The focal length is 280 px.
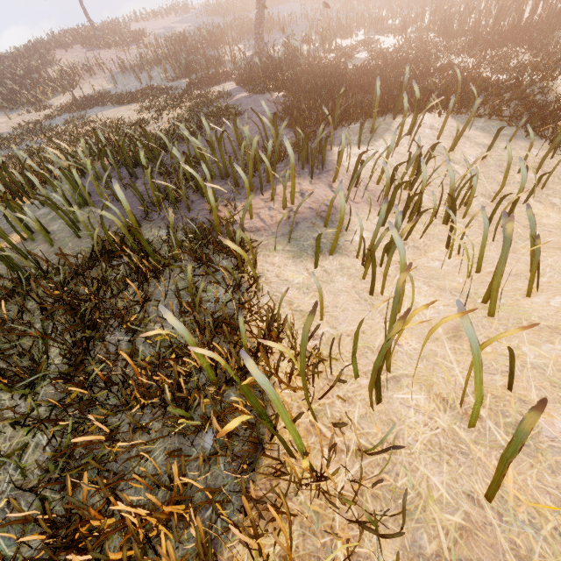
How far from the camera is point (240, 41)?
21.8m

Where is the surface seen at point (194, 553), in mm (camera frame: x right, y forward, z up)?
(-575, 1869, -1819)

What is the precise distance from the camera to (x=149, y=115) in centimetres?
1297

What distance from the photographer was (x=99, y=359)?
3.04 metres

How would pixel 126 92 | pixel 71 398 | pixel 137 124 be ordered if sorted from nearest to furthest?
pixel 71 398 < pixel 137 124 < pixel 126 92

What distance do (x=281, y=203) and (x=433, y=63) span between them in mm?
10805

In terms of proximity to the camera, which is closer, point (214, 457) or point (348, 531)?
point (348, 531)

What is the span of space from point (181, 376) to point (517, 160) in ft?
25.3

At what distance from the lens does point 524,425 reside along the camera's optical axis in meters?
1.33

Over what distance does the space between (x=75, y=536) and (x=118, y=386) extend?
3.70 ft

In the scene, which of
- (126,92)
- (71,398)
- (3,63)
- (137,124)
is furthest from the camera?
(3,63)

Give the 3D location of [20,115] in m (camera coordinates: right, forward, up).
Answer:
(-16.35, 17.64, 10.39)

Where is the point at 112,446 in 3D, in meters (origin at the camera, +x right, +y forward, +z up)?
(-1.53, 2.56, -1.51)

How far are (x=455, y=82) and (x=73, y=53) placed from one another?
3600 cm

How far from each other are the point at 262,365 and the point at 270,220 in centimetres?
260

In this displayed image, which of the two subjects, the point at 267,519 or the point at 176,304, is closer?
the point at 267,519

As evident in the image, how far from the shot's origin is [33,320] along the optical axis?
3502 millimetres

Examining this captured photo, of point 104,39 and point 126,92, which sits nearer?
point 126,92

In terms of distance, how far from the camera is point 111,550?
82.0 inches

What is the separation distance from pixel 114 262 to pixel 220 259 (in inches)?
63.7

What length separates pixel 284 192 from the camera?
15.4 ft

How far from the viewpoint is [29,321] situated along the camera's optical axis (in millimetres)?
3449

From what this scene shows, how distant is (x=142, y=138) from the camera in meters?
9.12
